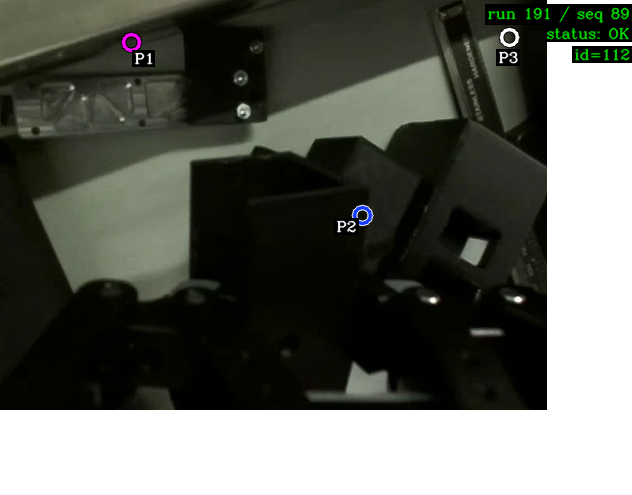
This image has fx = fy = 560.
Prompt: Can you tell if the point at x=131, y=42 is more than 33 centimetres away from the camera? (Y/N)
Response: N

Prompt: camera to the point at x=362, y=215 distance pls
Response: About 13.8 centimetres from the camera.

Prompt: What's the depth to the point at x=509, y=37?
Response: Roughly 27.0 centimetres.

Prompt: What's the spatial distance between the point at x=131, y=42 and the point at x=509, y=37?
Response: Close to 17.2 centimetres.

